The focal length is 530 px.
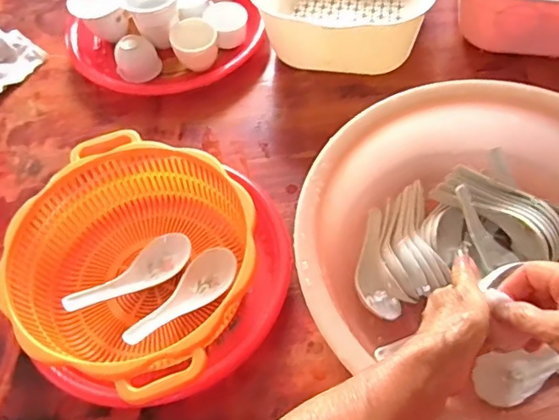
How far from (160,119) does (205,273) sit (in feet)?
0.742

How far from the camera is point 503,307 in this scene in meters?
0.379

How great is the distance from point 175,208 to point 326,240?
183 mm

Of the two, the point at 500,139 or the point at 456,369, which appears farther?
the point at 500,139

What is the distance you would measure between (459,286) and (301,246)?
12.7 centimetres

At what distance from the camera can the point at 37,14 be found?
0.776 metres

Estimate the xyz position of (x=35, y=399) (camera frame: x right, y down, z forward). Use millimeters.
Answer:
(-220, 171, 493)

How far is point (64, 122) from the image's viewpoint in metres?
0.662

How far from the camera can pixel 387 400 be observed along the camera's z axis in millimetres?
312

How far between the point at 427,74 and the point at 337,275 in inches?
12.33

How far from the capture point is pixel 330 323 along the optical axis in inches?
15.44

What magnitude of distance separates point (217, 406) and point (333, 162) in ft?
0.783

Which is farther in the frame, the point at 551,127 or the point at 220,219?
the point at 220,219

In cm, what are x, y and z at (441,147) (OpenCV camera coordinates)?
(17.0, -6.5, 54.2)

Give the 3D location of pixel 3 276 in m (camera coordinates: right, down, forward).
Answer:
(-0.232, 0.056, 0.462)

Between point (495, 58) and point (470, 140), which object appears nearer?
point (470, 140)

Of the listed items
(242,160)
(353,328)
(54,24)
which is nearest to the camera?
(353,328)

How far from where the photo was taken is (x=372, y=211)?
53.4 centimetres

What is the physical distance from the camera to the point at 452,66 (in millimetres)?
647

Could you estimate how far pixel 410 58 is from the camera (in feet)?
2.149

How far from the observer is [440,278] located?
46.4 centimetres

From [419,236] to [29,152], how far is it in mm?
462

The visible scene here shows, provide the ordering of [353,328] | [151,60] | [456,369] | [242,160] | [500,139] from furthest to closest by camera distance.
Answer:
[151,60]
[242,160]
[500,139]
[353,328]
[456,369]
